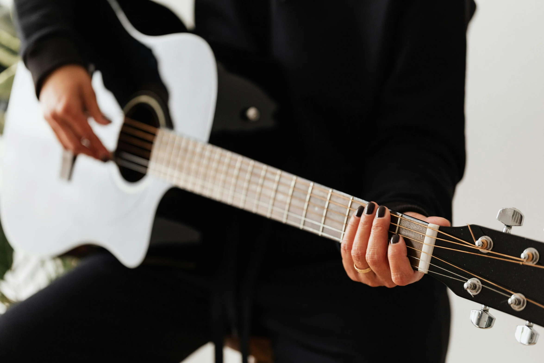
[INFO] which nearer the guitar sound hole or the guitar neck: The guitar neck
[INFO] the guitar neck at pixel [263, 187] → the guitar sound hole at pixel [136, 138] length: 8 inches
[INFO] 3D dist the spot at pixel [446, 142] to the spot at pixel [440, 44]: 4 inches
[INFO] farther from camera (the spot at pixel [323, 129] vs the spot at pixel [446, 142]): The spot at pixel [323, 129]
